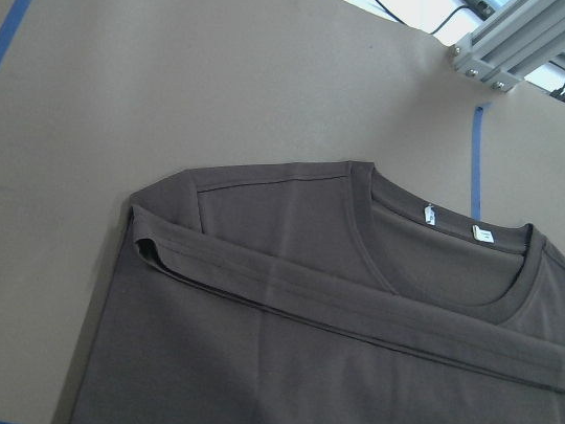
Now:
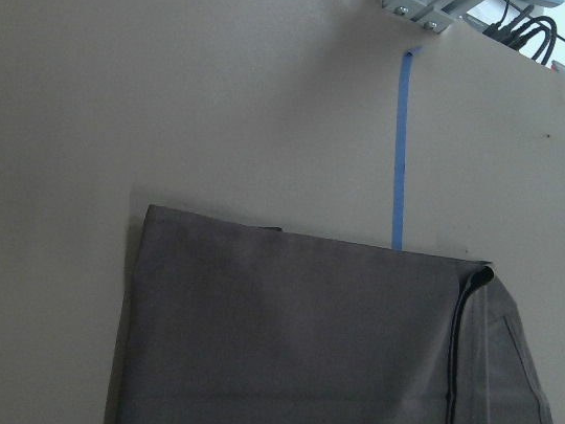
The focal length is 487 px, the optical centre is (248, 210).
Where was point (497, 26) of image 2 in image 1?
[559, 92]
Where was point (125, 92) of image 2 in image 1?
[250, 129]
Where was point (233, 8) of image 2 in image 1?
[332, 69]
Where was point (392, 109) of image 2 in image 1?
[467, 153]
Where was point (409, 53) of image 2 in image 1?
[480, 108]
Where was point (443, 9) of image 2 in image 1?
[509, 71]
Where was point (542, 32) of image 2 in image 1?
out of view
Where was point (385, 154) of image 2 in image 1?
[462, 190]
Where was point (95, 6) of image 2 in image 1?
[230, 66]
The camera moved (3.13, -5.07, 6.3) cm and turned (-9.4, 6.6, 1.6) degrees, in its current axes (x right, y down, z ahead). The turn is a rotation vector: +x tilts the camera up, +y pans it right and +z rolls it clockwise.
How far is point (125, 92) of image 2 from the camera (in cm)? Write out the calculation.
In image 1: (250, 129)
Lens distortion: small
With the camera's turn undone = (250, 129) rotated by (9.4, -6.6, -1.6) degrees = (189, 44)
Disparity in x = 189 - 125 = 64 px
Pixels from centre = 189 - 248 = -59 px
Depth = (focal length * move right - pixels from centre * move ahead) / disparity = (487 * 3.13 - (-59) * 6.3) / 64 = (1524.31 - (-371.7)) / 64 = 1896.01 / 64 = 29.6 cm
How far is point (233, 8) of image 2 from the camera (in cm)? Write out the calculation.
In image 1: (332, 69)
Lens distortion: small
With the camera's turn undone = (332, 69) rotated by (9.4, -6.6, -1.6) degrees = (273, -22)
Disparity in x = 273 - 233 = 40 px
Pixels from centre = 273 - 248 = 25 px
Depth = (focal length * move right - pixels from centre * move ahead) / disparity = (487 * 3.13 - 25 * 6.3) / 40 = (1524.31 - 157.5) / 40 = 1366.81 / 40 = 34.2 cm
